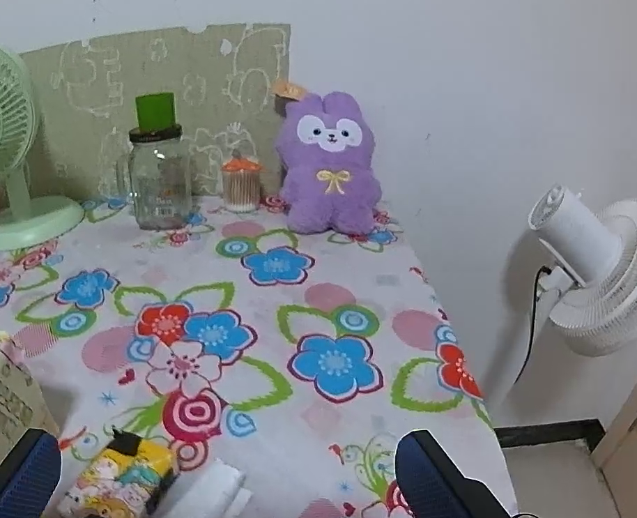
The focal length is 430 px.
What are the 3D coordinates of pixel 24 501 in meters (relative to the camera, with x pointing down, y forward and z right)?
(0.055, 0.069, -0.065)

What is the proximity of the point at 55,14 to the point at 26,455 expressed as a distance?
723 mm

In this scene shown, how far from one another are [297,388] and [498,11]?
67.4 cm

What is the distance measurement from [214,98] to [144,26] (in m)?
0.166

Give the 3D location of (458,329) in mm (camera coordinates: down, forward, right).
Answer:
(141, 882, 304)

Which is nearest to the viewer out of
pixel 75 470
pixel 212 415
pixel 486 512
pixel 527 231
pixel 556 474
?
pixel 486 512

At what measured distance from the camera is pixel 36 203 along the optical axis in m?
0.610

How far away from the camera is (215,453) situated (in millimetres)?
267

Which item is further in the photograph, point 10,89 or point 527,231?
point 527,231

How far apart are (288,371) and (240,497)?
0.127 m

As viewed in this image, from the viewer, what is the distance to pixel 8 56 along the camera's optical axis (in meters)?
0.379

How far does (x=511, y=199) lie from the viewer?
2.470 ft

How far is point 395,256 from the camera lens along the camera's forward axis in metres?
0.547

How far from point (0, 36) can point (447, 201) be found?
32.85 inches

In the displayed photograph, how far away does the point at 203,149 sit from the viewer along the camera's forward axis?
670mm

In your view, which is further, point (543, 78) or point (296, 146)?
point (543, 78)

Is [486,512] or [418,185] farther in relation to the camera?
[418,185]

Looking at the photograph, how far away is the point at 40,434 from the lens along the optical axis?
0.087 m

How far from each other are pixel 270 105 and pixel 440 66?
0.942 ft

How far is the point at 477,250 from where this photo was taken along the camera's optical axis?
79.9cm

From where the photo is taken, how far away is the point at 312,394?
32.6 cm

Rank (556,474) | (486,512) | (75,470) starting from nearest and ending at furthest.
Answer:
(486,512) → (75,470) → (556,474)

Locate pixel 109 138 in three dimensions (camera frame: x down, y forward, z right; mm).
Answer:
(-212, 638, -336)
